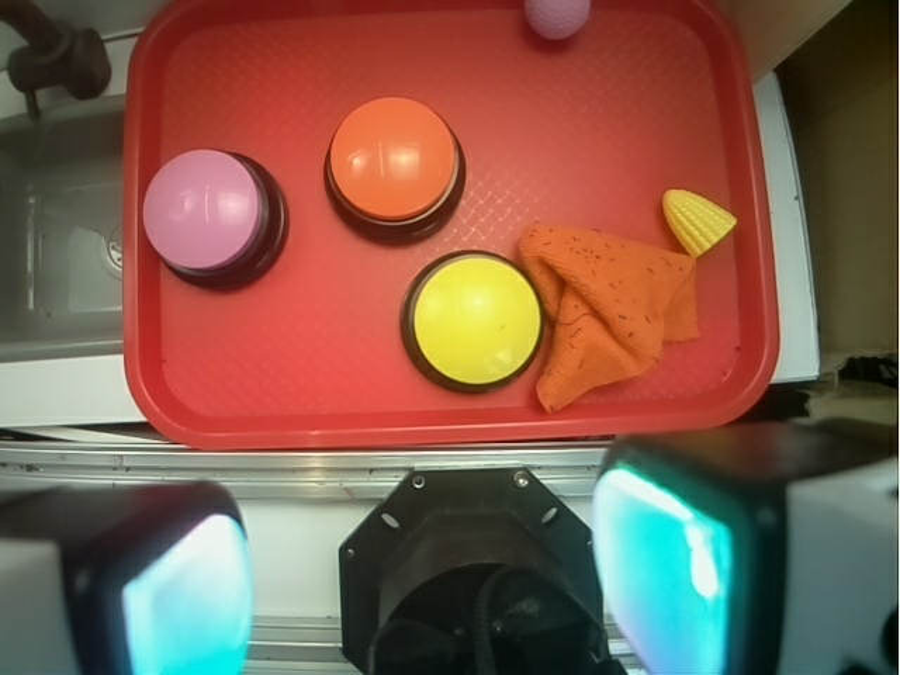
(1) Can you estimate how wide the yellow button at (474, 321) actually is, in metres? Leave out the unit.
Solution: 0.08
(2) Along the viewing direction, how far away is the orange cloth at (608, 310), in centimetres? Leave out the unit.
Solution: 25
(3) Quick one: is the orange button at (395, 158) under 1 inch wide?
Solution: No
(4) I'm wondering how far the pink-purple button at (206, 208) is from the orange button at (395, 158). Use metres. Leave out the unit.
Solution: 0.11
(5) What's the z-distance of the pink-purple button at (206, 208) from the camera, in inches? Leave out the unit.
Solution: 10
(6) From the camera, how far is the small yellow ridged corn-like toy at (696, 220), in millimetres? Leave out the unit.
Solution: 274
